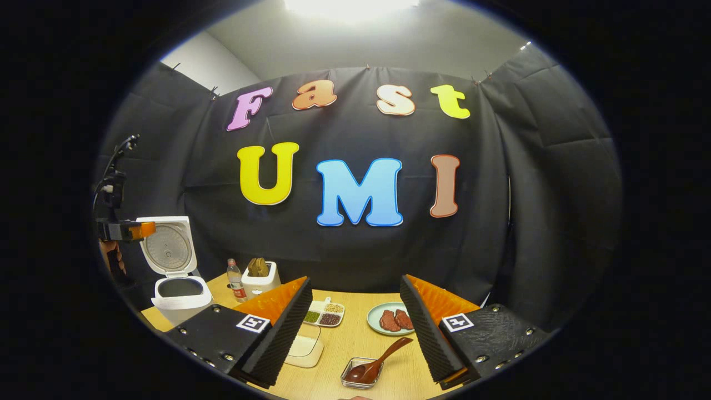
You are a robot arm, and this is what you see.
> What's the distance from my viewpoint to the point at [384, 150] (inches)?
27.8in
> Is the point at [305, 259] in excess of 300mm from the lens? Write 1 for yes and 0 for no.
1
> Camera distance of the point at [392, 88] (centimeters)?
72.6cm
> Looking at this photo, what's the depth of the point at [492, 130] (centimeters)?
64.5cm
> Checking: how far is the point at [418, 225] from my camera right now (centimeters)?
69.3cm
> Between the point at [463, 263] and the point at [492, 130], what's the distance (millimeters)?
762mm
